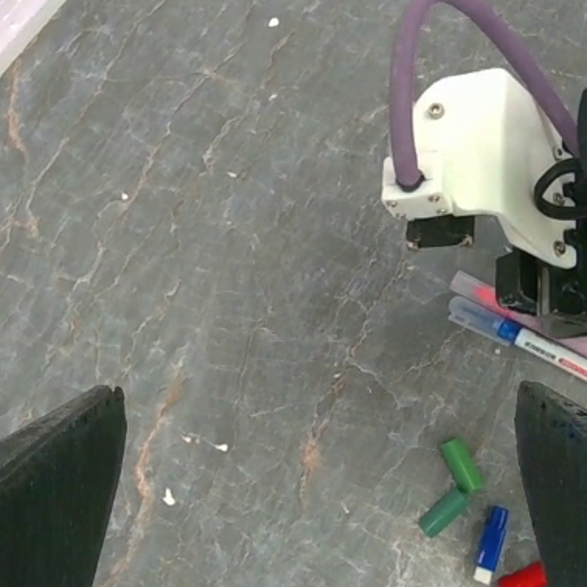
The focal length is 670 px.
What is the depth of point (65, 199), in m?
0.474
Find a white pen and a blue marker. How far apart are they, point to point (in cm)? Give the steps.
White pen: pixel (468, 312), depth ≈ 39.7 cm
Blue marker: pixel (496, 528), depth ≈ 36.6 cm
Offset in the image plane ≈ 11.8 cm
Depth offset = 39.7 - 36.6 = 3.1 cm
Straight-line distance = sqrt(offset in the image plane^2 + depth offset^2) = sqrt(11.8^2 + 3.1^2) = 12.2 cm
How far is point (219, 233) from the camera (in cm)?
44.4
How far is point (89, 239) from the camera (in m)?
0.465
